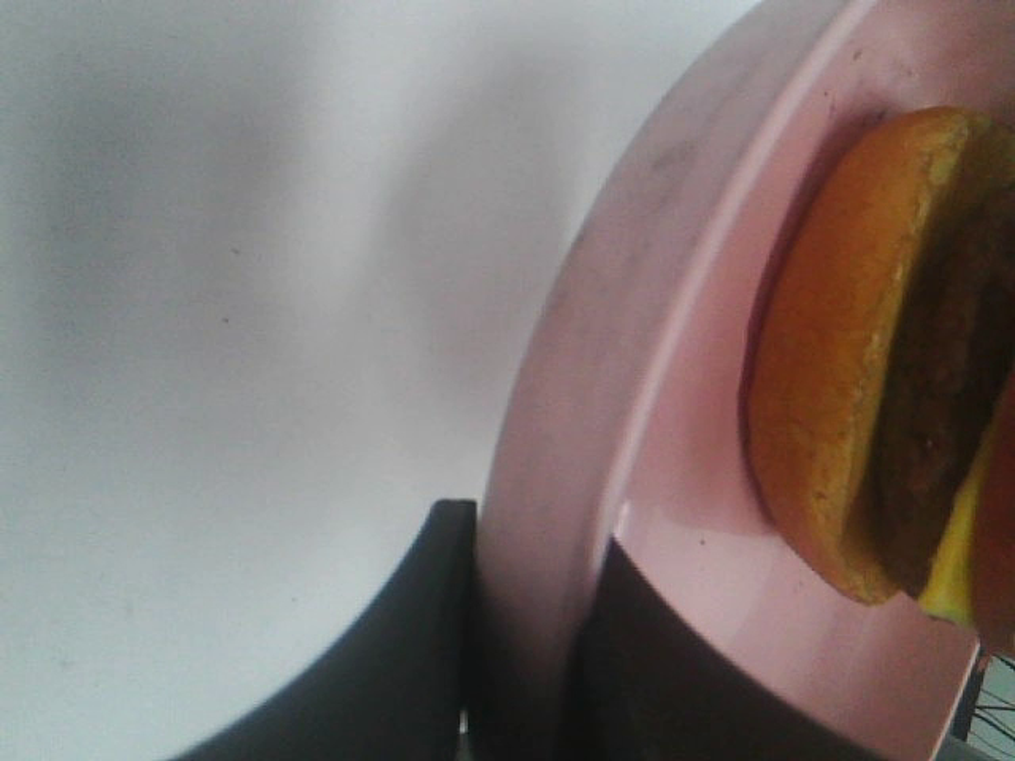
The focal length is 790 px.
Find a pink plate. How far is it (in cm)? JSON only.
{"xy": [555, 413], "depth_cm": 8.2}
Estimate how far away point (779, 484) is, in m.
0.148
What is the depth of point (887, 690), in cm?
18.5
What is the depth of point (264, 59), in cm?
17.1
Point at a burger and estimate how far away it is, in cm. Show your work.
Pixel: (865, 349)
Edges: (844, 593), (920, 111)
Size in the image = sqrt((920 - 844)**2 + (593 - 111)**2) = 488 px
Physical size ~ 8.8 cm
Distance from the camera = focal length * physical size / size in the image = 790 * 8.8 / 488 = 14.2 cm
